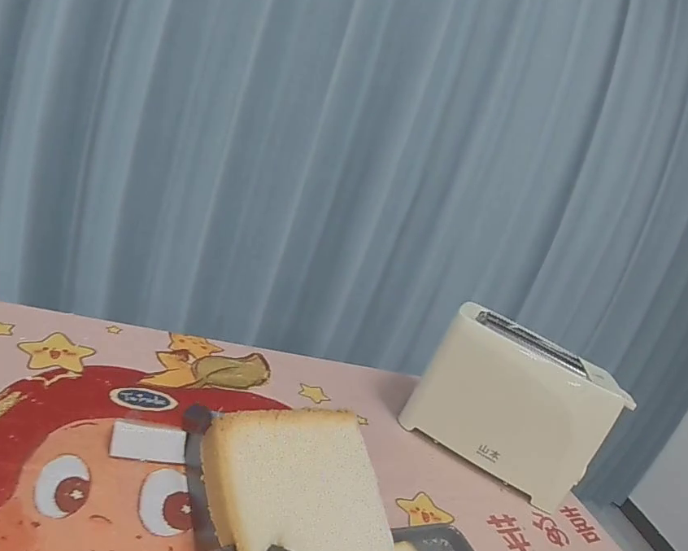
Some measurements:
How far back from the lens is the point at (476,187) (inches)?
Estimated at 46.5 in.
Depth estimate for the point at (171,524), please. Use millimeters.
It's roughly 252 mm from the lens.
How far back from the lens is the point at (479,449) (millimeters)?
483 mm or so.
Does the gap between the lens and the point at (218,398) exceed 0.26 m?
Yes
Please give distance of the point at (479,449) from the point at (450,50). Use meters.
I get 0.926 m.
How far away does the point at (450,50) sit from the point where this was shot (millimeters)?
It's 1017 mm away.
